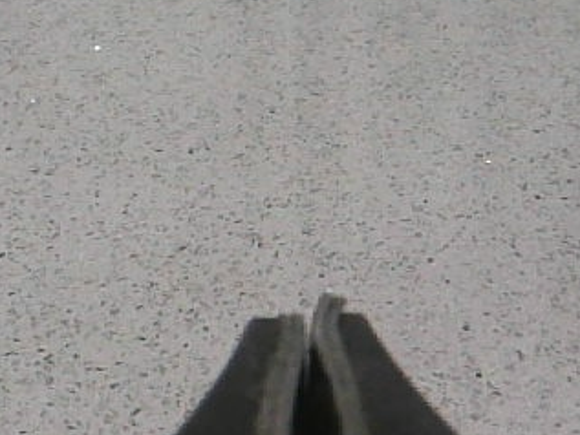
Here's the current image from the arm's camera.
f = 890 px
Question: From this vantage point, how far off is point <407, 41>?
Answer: 17.2in.

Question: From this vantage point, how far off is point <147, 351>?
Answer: 12.0in.

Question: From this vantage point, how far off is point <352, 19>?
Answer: 17.8in.

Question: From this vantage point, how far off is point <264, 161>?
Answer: 14.7in.

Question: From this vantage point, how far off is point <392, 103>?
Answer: 15.8in.

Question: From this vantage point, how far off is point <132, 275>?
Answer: 13.0in.

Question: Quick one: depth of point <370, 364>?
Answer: 4.0in.

